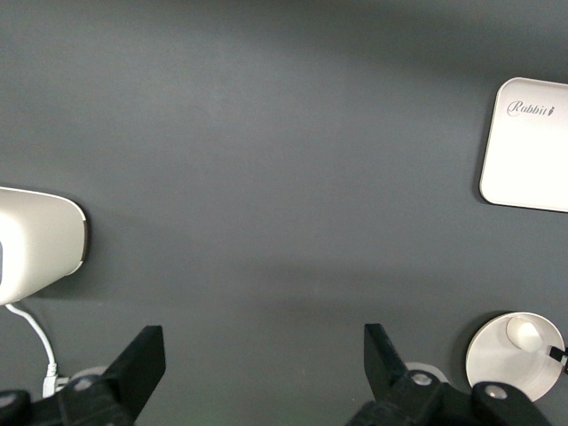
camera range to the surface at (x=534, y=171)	62 cm
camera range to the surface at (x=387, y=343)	13 cm
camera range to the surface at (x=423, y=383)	10 cm
